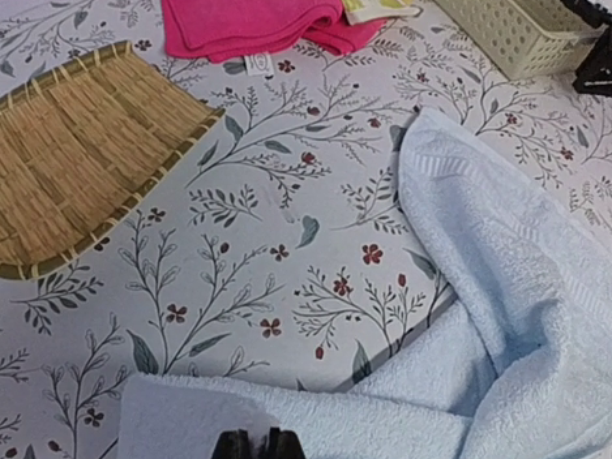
Input: How far away from the viewer does point [465, 44] sit?
Output: 48.2 cm
Input: Of point [8, 377] and point [512, 99], which one is farther from the camera?
Output: Point [512, 99]
Input: Point [512, 99] to point [227, 370], how far?
Output: 40.7 cm
Input: Compute the depth of point [312, 94] in camera coordinates.
Output: 39.1 cm
Input: How far is point [144, 235] to point [312, 94]?
Output: 19.8 cm
